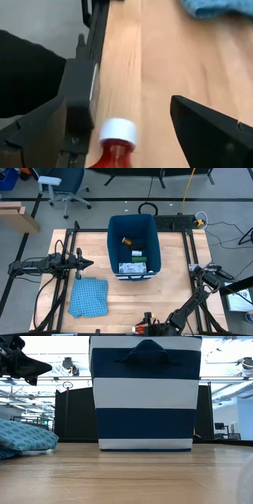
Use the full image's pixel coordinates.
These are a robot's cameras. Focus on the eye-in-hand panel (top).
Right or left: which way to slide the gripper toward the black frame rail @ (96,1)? Left.
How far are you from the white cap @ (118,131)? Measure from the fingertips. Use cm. 6.2cm.
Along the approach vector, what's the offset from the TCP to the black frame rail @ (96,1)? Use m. 0.220m.
